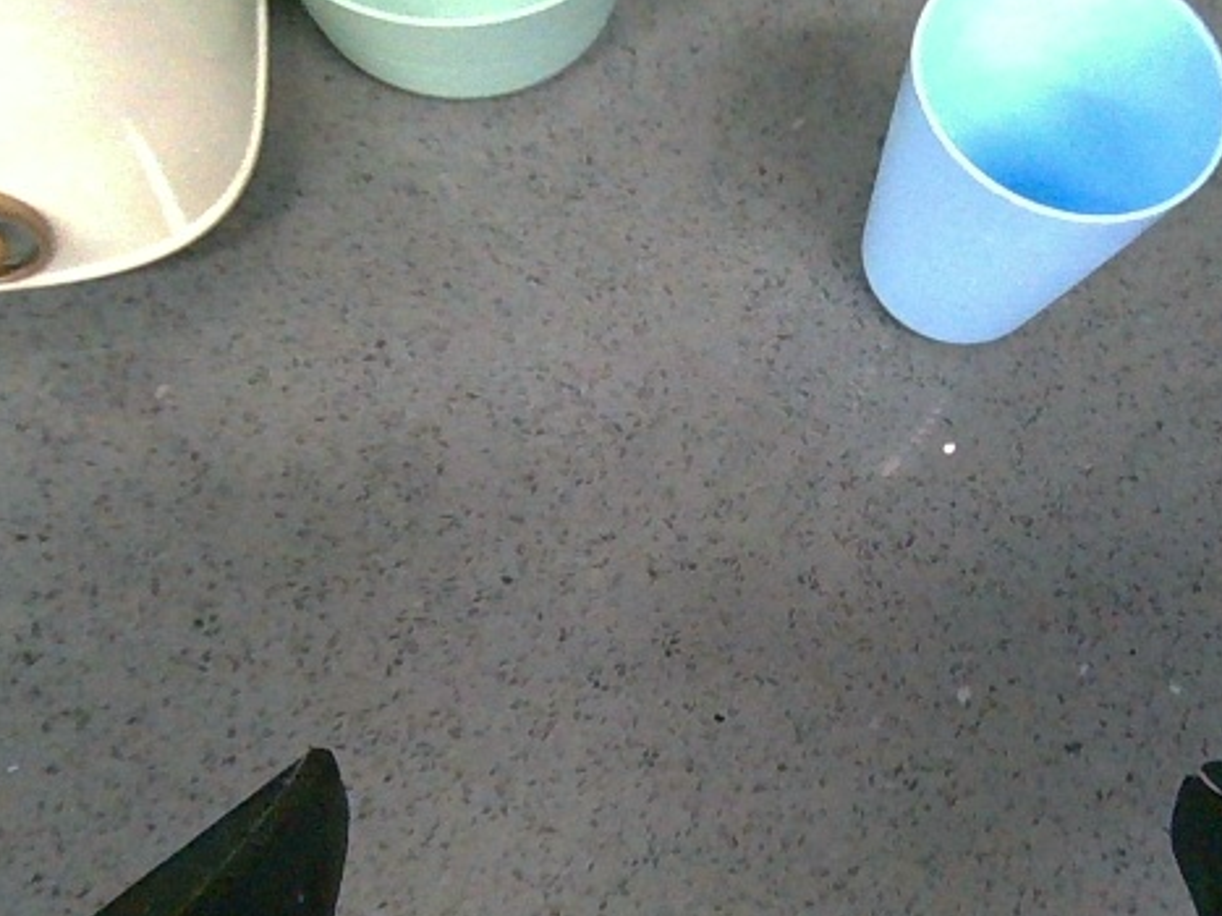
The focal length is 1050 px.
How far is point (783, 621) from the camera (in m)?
0.286
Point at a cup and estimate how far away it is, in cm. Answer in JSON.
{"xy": [1063, 113], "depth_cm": 28.8}
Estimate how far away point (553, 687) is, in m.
0.275
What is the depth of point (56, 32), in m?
0.209
